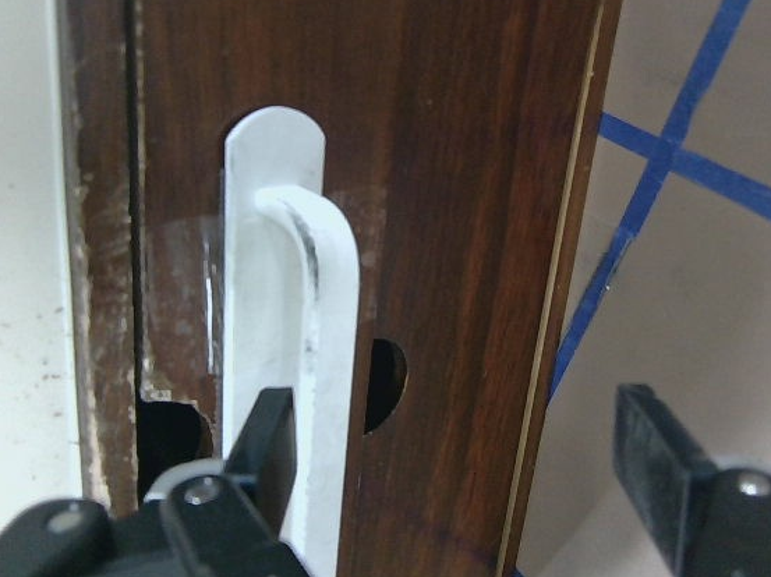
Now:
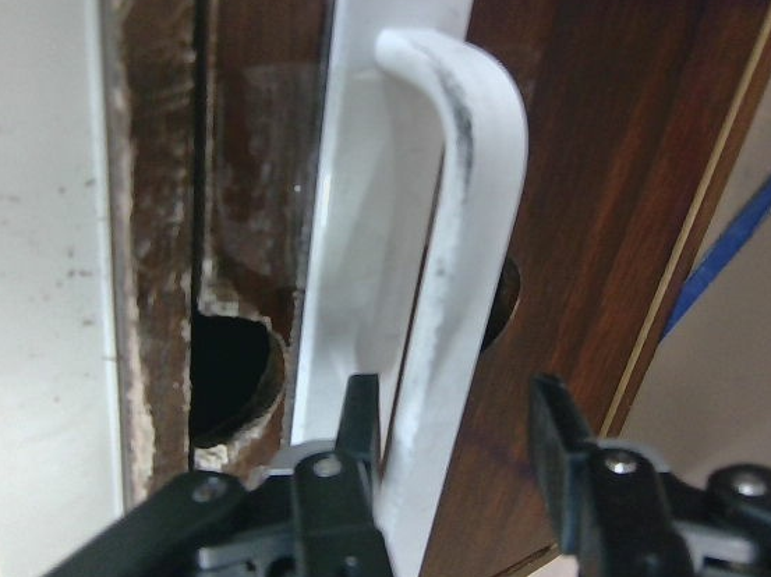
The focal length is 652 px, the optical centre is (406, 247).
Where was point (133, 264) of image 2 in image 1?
[91, 365]
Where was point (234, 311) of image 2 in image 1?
[169, 397]
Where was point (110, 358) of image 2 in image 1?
[75, 442]
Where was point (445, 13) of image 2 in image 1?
[304, 174]
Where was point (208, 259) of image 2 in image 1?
[146, 358]
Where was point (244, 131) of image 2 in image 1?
[168, 265]
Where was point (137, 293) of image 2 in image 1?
[94, 387]
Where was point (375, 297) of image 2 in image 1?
[278, 378]
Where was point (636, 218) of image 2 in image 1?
[498, 302]
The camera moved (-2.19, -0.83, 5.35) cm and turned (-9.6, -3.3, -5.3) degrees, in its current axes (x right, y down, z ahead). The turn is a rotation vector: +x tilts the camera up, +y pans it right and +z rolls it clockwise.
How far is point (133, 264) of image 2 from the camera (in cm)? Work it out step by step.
In image 1: (91, 365)
Lens distortion: small
Without the rotation = (91, 365) rotated by (9.6, 3.3, 5.3) degrees = (135, 226)
Shift in y = 226 - 264 = -38 px
Pixels from centre = 226 - 247 = -21 px
Depth = (focal length * move down - pixels from centre * move ahead) / shift = (652 * (-0.83) - (-21) * 5.35) / (-38) = (-541.16 - (-112.35)) / (-38) = -428.81 / (-38) = 11.3 cm
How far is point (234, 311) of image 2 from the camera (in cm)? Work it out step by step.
In image 1: (169, 397)
Lens distortion: small
Without the rotation = (169, 397) rotated by (9.6, 3.3, 5.3) degrees = (208, 264)
Shift in y = 264 - 311 = -47 px
Pixels from centre = 264 - 247 = 17 px
Depth = (focal length * move down - pixels from centre * move ahead) / shift = (652 * (-0.83) - 17 * 5.35) / (-47) = (-541.16 - 90.95) / (-47) = -632.11 / (-47) = 13.4 cm
